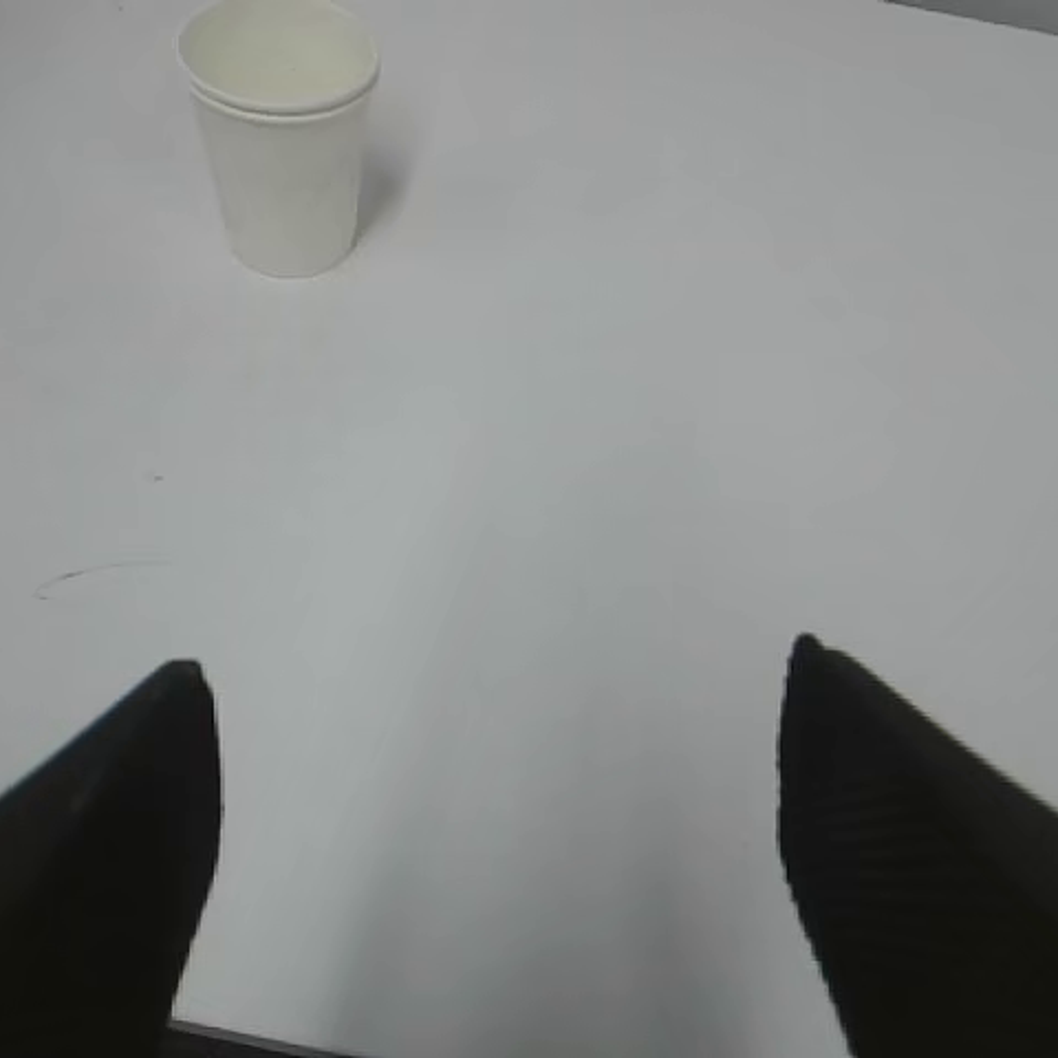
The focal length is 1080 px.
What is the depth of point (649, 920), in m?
0.32
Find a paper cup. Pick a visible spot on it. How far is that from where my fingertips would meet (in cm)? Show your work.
Where the fingertips would meet: at (501, 716), depth: about 12.1 cm
Paper cup: at (283, 71), depth: about 43.2 cm
Forward = object depth - fingertip depth = 43.2 - 12.1 = 31.1 cm
Right of the fingertips: about -9.0 cm
Down from the fingertips: about -19.1 cm
Total distance = sqrt(forward^2 + right^2 + down^2) = sqrt(31.1^2 + (-9.0)^2 + (-19.1)^2) = 37.6 cm
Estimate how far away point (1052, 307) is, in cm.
51.2
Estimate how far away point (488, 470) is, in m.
0.41
